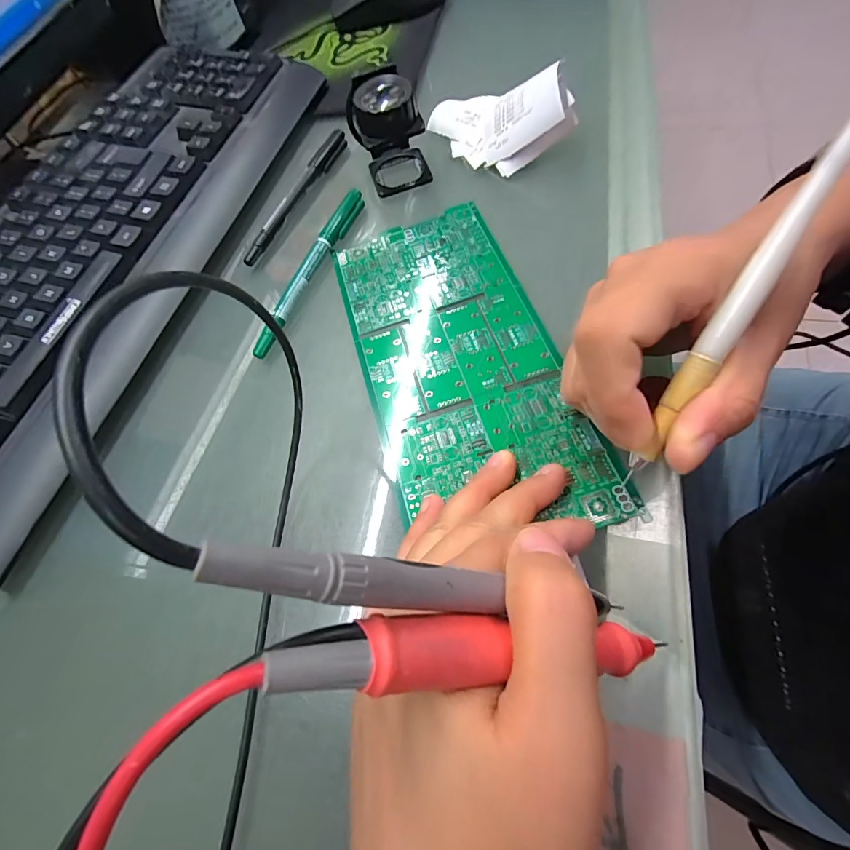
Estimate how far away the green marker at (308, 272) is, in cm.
25.9
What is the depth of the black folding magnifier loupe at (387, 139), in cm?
27.4
